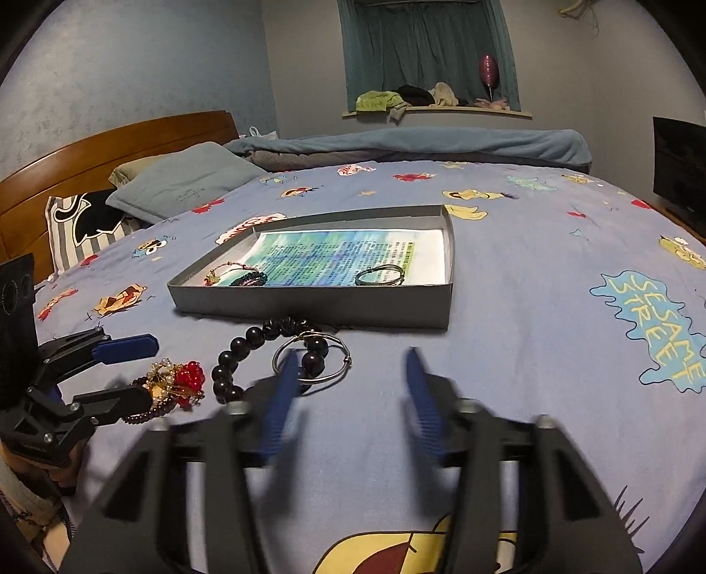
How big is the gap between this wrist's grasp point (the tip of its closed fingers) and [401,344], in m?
0.057

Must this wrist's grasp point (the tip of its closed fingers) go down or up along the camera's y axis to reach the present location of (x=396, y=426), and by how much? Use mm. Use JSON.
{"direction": "down", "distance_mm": 33}

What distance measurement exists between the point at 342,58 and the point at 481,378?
259.2 cm

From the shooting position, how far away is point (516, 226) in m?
0.321

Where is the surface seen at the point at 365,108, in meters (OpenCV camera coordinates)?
(0.128, -1.517, 1.910)

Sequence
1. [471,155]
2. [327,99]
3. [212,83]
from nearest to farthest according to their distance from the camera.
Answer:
[471,155], [212,83], [327,99]

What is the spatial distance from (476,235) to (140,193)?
105.9cm

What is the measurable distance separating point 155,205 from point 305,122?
1926 mm

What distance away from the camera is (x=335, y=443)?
12.1 cm

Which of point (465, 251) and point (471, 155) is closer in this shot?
point (465, 251)

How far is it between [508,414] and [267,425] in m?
0.117

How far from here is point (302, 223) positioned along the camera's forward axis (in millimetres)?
383

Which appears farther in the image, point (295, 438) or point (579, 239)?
point (579, 239)

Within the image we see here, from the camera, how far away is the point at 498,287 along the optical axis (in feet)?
0.685

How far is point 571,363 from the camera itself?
124mm

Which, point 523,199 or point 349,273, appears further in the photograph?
point 523,199

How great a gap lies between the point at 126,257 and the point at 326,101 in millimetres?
2210

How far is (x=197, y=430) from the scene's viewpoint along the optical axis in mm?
66

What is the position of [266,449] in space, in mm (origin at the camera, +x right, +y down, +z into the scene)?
(-23, 45, 65)

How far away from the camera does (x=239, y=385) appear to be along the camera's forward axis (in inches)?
6.40

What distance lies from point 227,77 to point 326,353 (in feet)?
7.615

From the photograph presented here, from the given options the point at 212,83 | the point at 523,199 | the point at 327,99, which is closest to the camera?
the point at 523,199

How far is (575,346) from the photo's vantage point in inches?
5.23

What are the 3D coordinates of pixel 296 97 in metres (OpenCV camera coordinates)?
(-0.492, -1.780, 2.032)

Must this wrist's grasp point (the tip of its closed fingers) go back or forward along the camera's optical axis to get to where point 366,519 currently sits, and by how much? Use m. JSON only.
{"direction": "back", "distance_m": 0.044}

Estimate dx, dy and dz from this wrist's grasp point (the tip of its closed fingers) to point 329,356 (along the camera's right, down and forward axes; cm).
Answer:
(-1.4, 0.8, 4.7)

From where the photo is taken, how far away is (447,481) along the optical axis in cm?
9.3
